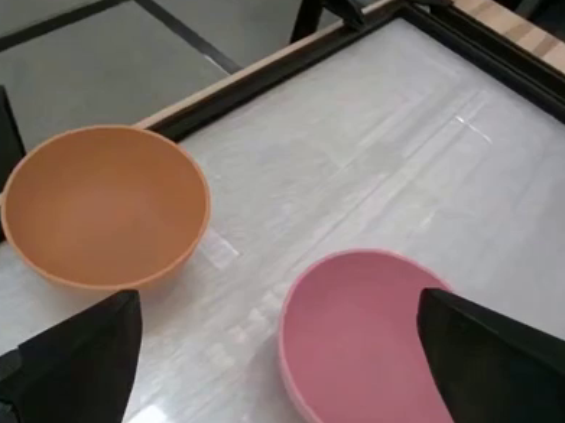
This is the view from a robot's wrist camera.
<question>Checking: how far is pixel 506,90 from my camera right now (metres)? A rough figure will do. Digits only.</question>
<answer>0.68</answer>
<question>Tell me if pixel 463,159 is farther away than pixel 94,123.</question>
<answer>No.</answer>
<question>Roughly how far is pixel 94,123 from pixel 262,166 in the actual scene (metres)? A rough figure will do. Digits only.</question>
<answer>1.04</answer>
